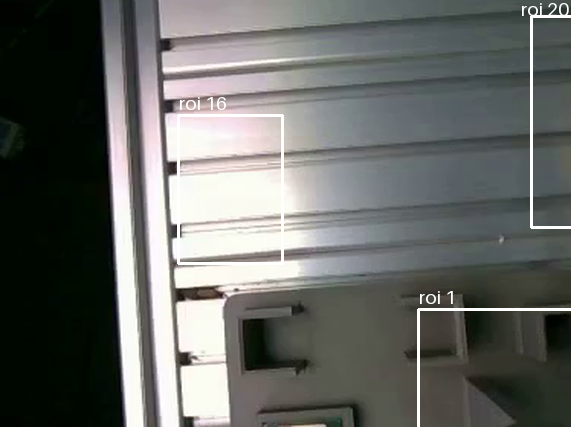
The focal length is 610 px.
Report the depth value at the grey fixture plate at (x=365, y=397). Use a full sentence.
Looking through the camera, the grey fixture plate at (x=365, y=397) is about 0.354 meters away.
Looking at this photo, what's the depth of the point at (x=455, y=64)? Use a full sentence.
Along the camera's viewing axis, the point at (x=455, y=64) is 0.375 meters out.
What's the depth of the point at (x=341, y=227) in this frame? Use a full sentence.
The point at (x=341, y=227) appears at a camera distance of 0.374 meters.
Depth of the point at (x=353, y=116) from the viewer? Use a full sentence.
The photo places the point at (x=353, y=116) at a depth of 0.381 meters.
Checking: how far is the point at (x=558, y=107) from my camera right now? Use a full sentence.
Seen from the camera, the point at (x=558, y=107) lies at a depth of 0.362 meters.
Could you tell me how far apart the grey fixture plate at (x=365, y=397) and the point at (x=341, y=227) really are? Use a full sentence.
Measured point to point, the grey fixture plate at (x=365, y=397) and the point at (x=341, y=227) are 0.104 meters apart.
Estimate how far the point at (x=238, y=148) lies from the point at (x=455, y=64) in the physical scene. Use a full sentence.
The direct distance between the point at (x=455, y=64) and the point at (x=238, y=148) works out to 0.145 meters.
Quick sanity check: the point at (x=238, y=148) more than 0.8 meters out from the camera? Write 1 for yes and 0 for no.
0
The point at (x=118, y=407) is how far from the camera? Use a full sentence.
The range from the camera to the point at (x=118, y=407) is 1.209 meters.
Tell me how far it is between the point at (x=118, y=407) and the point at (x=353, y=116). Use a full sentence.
Measured in 3D, the distance from the point at (x=118, y=407) to the point at (x=353, y=116) is 1.009 meters.
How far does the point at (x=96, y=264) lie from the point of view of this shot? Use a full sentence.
The point at (x=96, y=264) has a depth from the camera of 1.239 meters.
